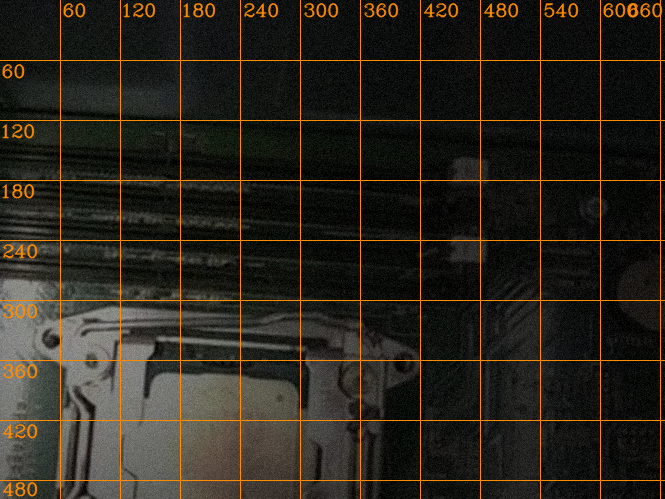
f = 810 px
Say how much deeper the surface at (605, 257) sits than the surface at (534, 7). ~7 cm.
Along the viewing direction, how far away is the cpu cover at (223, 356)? ~21 cm.
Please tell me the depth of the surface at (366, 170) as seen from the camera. ~22 cm.
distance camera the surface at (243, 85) ~20 cm.
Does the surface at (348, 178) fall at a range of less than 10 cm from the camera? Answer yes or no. No.
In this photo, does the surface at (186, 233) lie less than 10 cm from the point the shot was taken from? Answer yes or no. No.
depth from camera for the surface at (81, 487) ~20 cm.
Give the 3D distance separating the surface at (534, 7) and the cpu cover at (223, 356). ~11 cm.
